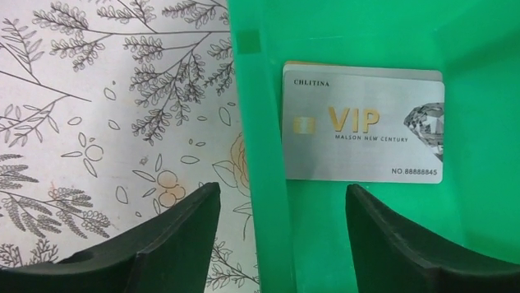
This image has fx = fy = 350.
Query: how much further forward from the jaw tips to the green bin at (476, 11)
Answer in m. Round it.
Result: 0.06
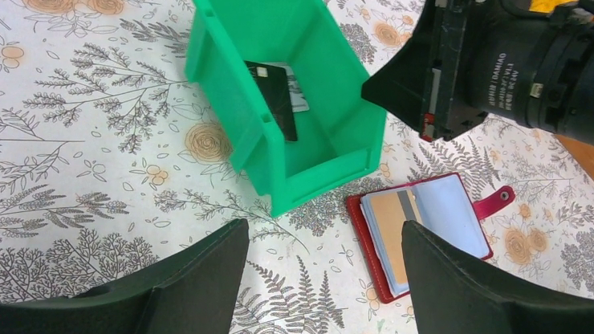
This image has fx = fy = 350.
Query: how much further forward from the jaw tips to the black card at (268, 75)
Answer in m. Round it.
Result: 0.22
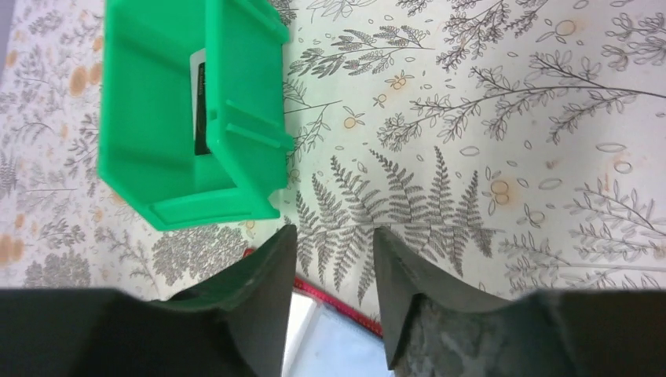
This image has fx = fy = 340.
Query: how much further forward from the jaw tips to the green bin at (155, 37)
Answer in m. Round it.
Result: 0.20
